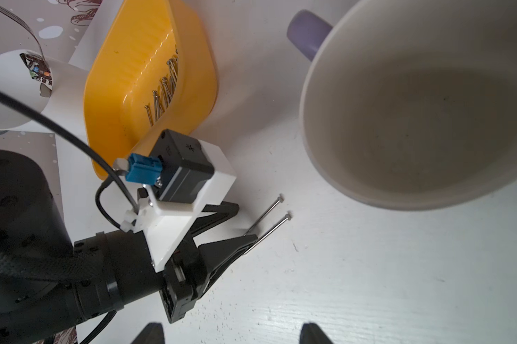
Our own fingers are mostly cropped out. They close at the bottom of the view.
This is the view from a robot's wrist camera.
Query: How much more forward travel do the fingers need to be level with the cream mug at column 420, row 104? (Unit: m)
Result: 0.106 m
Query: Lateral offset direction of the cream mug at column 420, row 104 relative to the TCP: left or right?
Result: right
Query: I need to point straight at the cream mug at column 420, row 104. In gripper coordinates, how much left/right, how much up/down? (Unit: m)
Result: right: 0.126 m and up: 0.072 m
